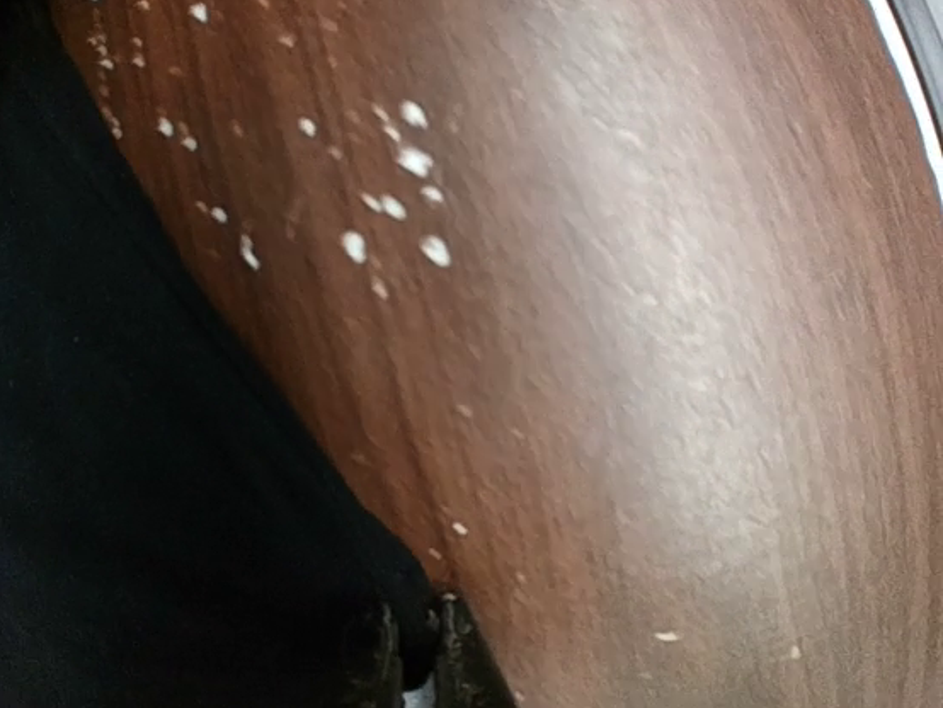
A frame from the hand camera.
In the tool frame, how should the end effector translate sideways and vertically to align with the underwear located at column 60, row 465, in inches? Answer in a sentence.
The in-plane displacement from the gripper axis to the underwear located at column 60, row 465 amounts to 2.7 inches to the left and 0.9 inches up.
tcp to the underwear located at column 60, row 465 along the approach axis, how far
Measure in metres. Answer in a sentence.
Along where the gripper points, the separation between its tips and the underwear located at column 60, row 465 is 0.011 metres.
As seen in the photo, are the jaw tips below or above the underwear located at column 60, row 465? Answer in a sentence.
The jaw tips appear below the underwear located at column 60, row 465 in the photo.
